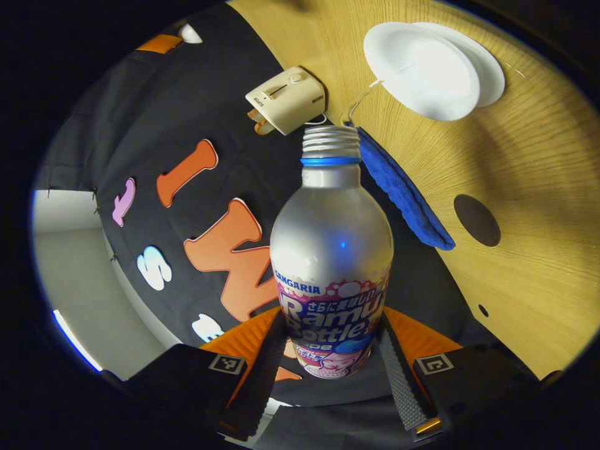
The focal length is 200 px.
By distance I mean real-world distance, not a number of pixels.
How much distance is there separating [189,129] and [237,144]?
194mm

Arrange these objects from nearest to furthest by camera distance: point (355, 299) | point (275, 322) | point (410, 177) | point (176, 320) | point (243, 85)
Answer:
1. point (355, 299)
2. point (275, 322)
3. point (410, 177)
4. point (243, 85)
5. point (176, 320)

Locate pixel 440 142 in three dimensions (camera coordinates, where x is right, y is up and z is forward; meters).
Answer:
(0.168, 0.120, 0.182)

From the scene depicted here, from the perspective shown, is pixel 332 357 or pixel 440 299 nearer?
pixel 332 357

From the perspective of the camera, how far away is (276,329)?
114 millimetres

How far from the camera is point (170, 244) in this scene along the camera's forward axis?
697 millimetres

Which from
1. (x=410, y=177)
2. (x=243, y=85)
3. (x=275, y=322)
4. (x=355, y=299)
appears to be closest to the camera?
(x=355, y=299)

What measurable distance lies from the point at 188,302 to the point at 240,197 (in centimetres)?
55.7

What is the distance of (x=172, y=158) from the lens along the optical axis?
57.3 cm

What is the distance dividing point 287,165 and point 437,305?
26.89 inches

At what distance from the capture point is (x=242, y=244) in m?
0.596

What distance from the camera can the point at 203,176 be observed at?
623mm

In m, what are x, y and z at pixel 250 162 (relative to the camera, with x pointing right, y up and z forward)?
(-0.162, 0.226, 0.600)

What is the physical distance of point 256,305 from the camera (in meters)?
0.595

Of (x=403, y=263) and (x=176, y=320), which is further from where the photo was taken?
(x=176, y=320)

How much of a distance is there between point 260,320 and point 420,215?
363 millimetres

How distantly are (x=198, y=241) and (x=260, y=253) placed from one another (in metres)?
0.251

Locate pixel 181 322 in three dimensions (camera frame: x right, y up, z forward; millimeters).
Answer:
(-600, -520, 738)

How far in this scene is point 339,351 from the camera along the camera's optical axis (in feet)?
0.332

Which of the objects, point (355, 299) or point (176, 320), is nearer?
point (355, 299)

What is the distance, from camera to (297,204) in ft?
0.303

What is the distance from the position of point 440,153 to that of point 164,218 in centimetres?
89.4

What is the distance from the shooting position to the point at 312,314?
9.2cm
